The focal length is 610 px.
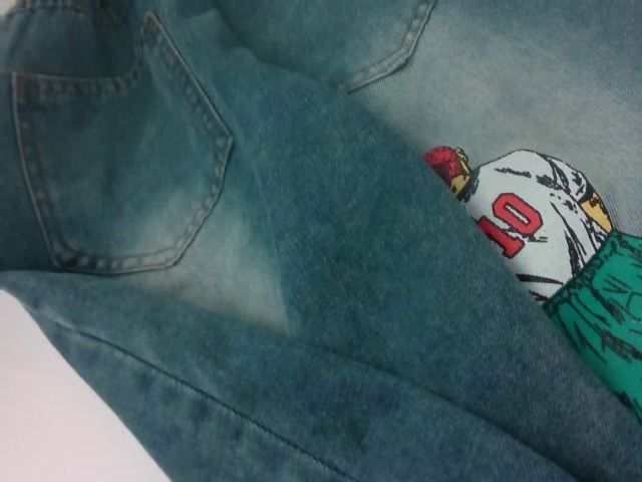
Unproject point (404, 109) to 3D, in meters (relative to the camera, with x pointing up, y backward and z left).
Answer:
(0.060, -0.275, -0.035)

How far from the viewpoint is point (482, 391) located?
0.654 ft

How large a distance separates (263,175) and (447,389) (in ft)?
0.423

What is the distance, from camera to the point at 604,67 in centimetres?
24.3

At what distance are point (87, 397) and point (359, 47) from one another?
20.9 cm

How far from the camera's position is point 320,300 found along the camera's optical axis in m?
0.241

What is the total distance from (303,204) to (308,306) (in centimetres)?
4.6

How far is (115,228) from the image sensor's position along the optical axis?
0.321 meters

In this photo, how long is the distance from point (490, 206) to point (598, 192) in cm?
3.8

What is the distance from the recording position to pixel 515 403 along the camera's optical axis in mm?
193

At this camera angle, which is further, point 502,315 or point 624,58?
point 624,58

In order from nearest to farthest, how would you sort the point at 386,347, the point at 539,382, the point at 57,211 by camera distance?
the point at 539,382
the point at 386,347
the point at 57,211

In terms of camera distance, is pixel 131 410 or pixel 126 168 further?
pixel 126 168

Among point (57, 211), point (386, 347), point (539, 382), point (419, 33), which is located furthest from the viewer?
point (57, 211)

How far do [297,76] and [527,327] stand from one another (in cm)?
16.6

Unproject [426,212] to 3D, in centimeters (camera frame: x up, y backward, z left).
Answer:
(1.2, -23.6, -3.9)

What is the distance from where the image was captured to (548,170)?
0.234 m

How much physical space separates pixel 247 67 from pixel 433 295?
164 millimetres

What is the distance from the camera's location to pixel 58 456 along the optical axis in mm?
272

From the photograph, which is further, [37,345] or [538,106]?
[37,345]

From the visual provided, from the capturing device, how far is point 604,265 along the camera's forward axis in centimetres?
21.1

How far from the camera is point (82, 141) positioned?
350mm

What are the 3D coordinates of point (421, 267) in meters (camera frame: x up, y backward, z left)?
(-0.009, -0.228, -0.036)
